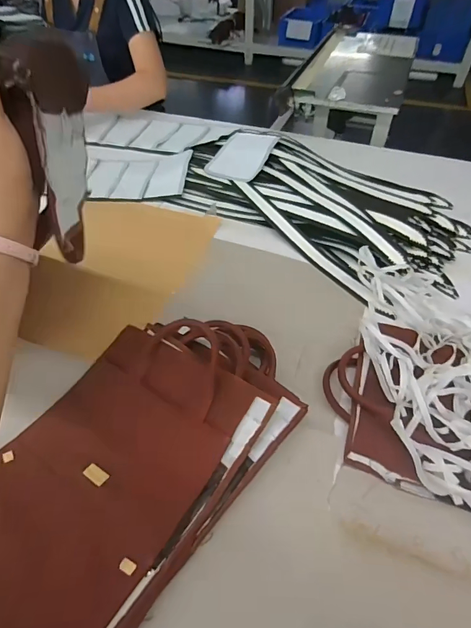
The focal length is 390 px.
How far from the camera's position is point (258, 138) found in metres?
0.956

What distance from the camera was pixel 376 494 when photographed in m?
0.479

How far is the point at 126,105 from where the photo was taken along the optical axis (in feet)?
3.860

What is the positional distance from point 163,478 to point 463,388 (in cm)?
41.9

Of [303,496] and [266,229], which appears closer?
[303,496]

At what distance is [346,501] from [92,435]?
0.319m

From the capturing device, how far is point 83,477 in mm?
454

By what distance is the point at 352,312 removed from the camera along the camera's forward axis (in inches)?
26.52

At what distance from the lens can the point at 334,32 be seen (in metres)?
1.400

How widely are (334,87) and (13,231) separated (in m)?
0.988

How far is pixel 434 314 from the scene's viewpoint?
617 mm

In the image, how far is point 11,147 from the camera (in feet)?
0.867

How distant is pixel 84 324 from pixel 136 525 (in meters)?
0.398

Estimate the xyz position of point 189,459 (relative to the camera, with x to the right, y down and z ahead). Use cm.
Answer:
(-5.4, 17.1, 46.2)

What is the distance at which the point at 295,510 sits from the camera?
468 mm

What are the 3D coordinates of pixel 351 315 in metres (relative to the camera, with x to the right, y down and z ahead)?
(0.198, 0.003, 0.670)

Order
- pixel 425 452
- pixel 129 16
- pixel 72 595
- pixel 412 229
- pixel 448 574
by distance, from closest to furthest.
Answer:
pixel 72 595 < pixel 448 574 < pixel 425 452 < pixel 412 229 < pixel 129 16

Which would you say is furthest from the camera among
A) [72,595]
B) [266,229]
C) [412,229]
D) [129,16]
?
[129,16]

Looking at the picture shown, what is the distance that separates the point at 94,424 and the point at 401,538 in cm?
38.7

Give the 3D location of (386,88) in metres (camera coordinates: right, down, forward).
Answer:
(0.459, -0.684, 1.187)

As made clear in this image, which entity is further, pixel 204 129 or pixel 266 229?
pixel 204 129

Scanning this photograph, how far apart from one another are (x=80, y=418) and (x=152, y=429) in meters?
0.097
